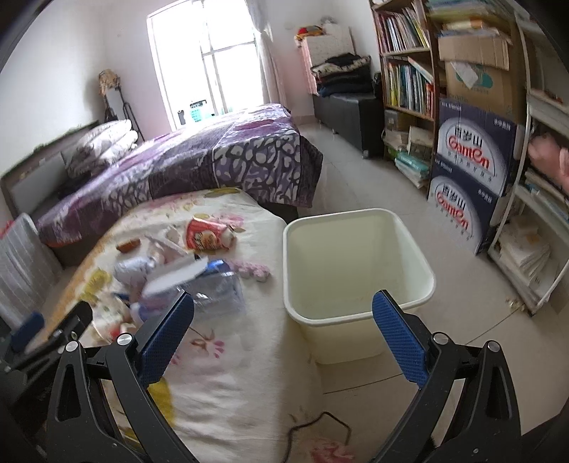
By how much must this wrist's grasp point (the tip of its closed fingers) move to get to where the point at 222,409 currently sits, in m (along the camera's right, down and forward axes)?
(-0.070, 0.159, 0.047)

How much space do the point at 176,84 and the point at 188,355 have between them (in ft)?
9.85

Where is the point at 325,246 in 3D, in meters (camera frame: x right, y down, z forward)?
(0.084, 0.027, 0.444)

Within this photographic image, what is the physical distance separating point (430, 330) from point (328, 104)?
1814 mm

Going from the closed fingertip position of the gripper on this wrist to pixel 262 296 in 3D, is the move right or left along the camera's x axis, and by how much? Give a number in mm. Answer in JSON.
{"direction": "left", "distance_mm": 32}

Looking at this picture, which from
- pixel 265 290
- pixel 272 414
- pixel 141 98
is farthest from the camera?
pixel 141 98

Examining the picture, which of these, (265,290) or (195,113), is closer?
(265,290)

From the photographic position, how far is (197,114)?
237.4cm

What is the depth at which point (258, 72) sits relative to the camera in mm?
2047

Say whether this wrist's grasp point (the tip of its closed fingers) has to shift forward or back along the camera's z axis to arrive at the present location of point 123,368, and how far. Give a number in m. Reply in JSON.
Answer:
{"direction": "back", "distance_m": 0.083}

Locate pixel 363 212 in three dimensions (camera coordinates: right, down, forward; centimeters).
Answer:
(15.5, -4.1, 41.0)

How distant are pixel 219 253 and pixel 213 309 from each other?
13.5cm

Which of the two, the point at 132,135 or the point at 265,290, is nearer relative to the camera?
the point at 265,290

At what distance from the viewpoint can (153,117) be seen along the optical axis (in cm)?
215.4

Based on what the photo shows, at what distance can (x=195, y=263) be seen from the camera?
31.2 centimetres

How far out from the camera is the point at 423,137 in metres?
0.79

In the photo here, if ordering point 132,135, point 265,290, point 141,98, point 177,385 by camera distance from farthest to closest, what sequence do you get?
point 141,98 → point 132,135 → point 265,290 → point 177,385

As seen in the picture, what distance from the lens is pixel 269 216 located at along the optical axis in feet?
1.53

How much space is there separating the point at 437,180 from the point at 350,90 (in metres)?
1.19

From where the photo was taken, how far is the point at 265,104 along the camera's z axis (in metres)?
1.68

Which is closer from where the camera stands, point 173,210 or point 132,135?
point 173,210

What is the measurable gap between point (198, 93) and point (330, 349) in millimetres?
2932

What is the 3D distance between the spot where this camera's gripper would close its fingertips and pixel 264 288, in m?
0.19

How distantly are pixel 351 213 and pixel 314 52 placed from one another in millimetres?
1957

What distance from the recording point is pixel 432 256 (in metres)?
0.60

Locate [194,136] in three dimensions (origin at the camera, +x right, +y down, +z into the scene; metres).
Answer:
(-0.447, -0.476, 0.953)

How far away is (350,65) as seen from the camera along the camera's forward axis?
138.7 centimetres
